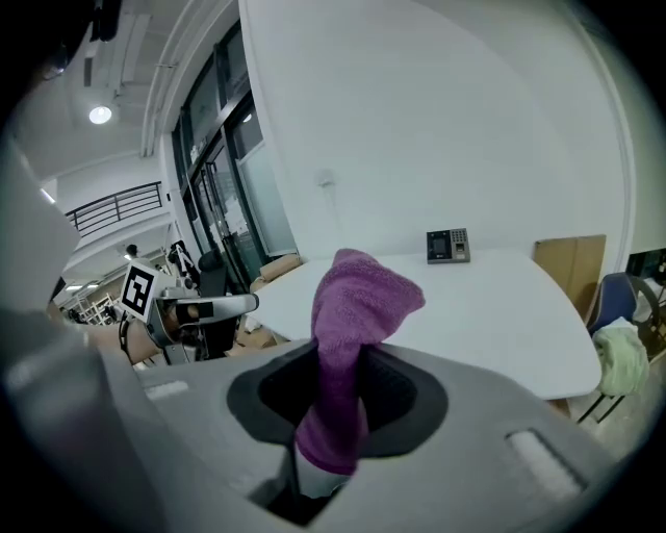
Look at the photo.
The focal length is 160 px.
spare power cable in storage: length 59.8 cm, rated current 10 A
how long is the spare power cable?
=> 59.8 cm
Report the depth value at the spot at pixel (416, 222). Report lengths in millimetres.
=> 735 millimetres
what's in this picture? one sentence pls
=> A wrist-camera view of a gripper with a purple cloth in its jaws, facing a white table with a dark keypad device on it, with glass doors and another arm carrying a black-and-white marker on the left.
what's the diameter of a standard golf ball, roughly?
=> About 43 mm
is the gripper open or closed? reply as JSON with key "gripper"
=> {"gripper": "closed"}
Is it more than 170 millimetres from the camera to the purple cloth located at (359, 298)? True or false?
=> false
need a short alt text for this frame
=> A gripper holds a cloth in front of a white table in an indoor workspace.
What's the distance from my viewpoint to the spot at pixel (363, 127), in millimetres?
=> 658 millimetres
How far back from the lens is the spot at pixel (348, 385), in millimetres?
=> 89 millimetres
